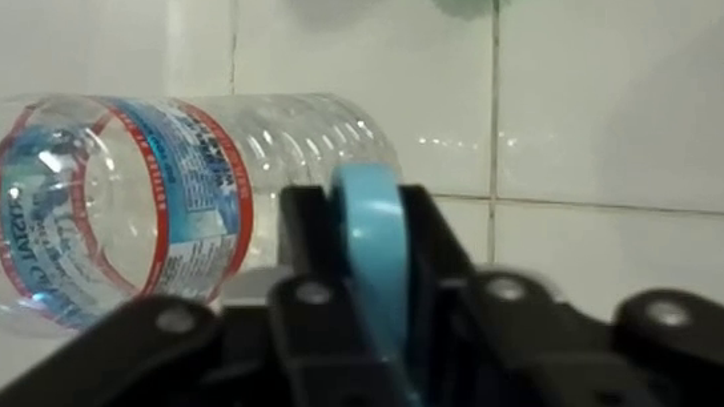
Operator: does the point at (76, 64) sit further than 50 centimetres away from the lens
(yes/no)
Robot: No.
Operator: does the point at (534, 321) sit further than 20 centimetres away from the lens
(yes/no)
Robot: No.
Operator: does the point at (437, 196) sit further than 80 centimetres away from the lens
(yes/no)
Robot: No.
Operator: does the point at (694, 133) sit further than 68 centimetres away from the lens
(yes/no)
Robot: No.
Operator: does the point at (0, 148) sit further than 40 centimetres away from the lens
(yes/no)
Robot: No.
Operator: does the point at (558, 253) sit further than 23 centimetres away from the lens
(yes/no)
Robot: Yes.
